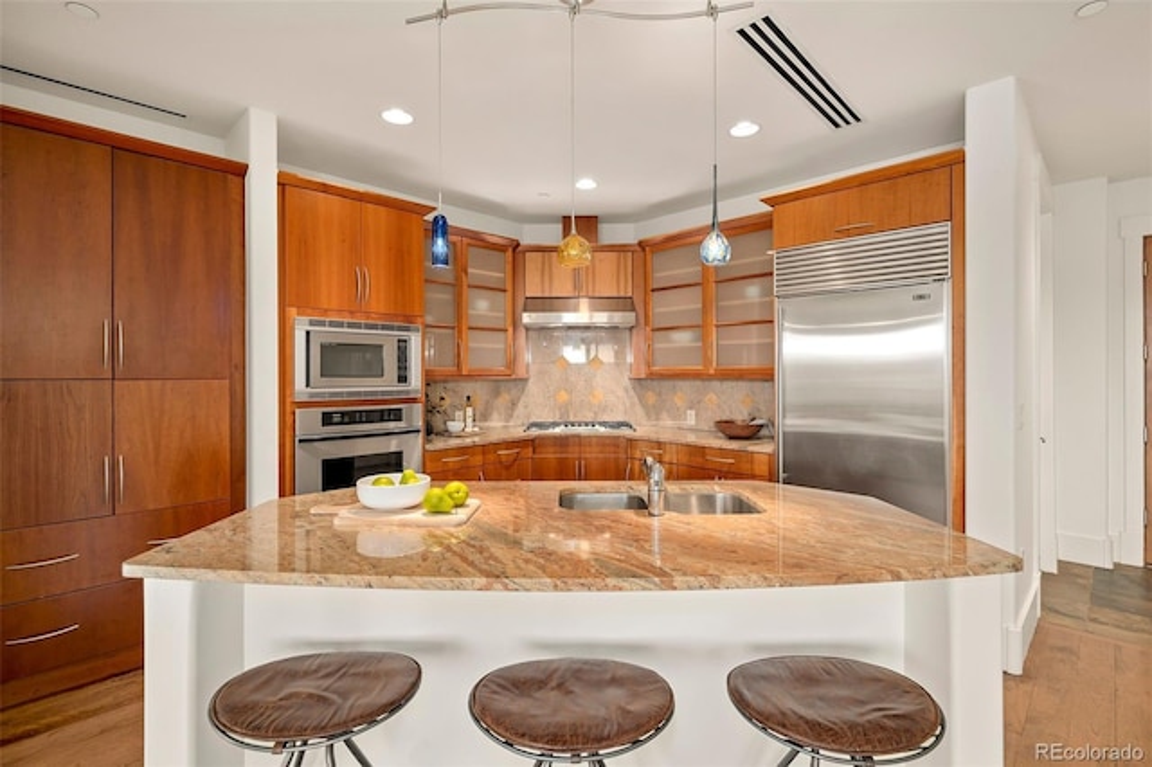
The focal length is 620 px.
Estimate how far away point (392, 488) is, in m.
1.884
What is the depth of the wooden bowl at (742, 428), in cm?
411.7
